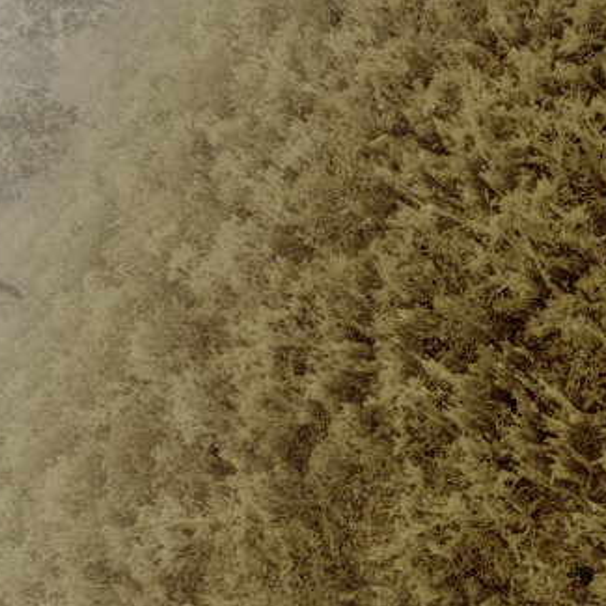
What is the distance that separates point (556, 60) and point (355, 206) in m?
1.77

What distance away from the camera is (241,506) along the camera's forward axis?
429 cm

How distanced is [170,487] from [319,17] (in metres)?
5.31

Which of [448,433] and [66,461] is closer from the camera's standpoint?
[448,433]

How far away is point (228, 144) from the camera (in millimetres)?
7238

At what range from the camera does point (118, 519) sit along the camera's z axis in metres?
5.82

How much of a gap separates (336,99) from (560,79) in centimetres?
187

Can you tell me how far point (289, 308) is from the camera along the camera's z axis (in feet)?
16.8

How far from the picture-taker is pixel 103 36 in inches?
601

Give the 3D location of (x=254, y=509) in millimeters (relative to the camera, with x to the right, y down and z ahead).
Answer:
(-307, 1280, 3888)

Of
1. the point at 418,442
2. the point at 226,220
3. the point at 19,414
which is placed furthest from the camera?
the point at 19,414

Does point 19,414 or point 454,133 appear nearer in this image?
point 454,133

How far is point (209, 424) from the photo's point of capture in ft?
16.5

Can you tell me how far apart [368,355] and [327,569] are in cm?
139

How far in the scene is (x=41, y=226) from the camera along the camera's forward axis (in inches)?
496

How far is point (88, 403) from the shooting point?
23.3 ft

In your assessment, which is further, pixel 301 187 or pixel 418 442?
pixel 301 187

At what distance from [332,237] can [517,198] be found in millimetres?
2352

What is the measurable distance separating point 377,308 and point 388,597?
67.9 inches

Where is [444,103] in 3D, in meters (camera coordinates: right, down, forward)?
(1.03, -1.46, 4.23)

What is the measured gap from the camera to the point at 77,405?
274 inches

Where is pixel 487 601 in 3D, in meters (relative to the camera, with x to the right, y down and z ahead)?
(0.88, 1.40, 3.00)

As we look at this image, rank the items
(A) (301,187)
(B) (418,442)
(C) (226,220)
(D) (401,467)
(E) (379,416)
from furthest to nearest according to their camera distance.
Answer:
(C) (226,220) > (A) (301,187) > (E) (379,416) > (B) (418,442) > (D) (401,467)
